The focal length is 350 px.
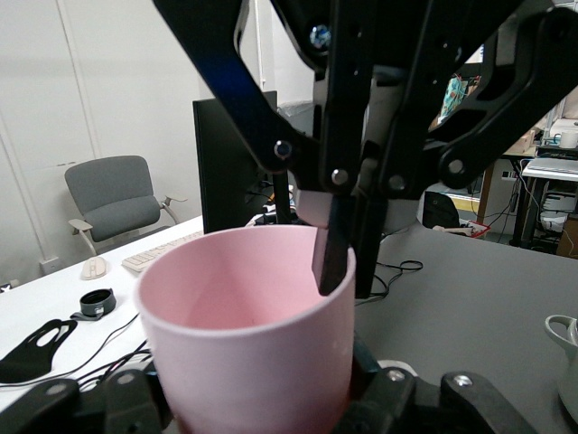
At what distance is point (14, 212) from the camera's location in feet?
5.877

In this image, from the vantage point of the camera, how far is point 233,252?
14.2 centimetres

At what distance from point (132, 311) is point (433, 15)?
2.916 feet

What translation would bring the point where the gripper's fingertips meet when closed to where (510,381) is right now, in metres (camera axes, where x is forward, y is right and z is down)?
(0.422, 0.380, 0.209)

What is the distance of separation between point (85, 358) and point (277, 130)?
30.31 inches

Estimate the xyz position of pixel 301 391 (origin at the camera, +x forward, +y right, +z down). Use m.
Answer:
(0.093, 0.002, 0.045)

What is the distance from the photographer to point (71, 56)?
6.140ft

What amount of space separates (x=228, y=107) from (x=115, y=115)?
2.339 metres

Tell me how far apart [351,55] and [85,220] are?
2.091m

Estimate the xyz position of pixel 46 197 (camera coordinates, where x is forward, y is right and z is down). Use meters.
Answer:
(1.887, -1.336, -0.126)

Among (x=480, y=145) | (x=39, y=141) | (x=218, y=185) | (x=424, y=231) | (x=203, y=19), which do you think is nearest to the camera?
(x=203, y=19)

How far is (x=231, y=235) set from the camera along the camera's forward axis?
0.462 ft

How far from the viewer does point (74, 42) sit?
1867mm

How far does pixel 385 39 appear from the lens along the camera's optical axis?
0.335ft

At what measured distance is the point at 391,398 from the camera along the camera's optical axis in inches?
3.85

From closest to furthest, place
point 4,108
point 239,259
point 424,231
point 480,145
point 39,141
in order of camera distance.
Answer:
point 480,145, point 239,259, point 424,231, point 4,108, point 39,141

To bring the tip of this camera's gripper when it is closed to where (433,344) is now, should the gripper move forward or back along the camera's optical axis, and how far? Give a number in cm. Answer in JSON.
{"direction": "forward", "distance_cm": 51.2}

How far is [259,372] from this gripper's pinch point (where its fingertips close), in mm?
82

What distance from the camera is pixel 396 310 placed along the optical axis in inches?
30.76

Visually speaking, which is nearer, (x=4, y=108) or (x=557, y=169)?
(x=4, y=108)

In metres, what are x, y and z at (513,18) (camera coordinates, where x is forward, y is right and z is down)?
(0.109, 0.069, -0.063)

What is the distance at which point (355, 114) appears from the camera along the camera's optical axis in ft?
0.346

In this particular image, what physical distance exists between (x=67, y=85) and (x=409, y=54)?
2.275 meters

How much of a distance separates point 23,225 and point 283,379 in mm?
2245

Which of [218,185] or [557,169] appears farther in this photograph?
[557,169]

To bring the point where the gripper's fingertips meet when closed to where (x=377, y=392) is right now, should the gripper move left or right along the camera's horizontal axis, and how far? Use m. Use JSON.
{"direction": "right", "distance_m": 0.035}

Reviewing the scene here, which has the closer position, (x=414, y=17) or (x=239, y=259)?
(x=414, y=17)
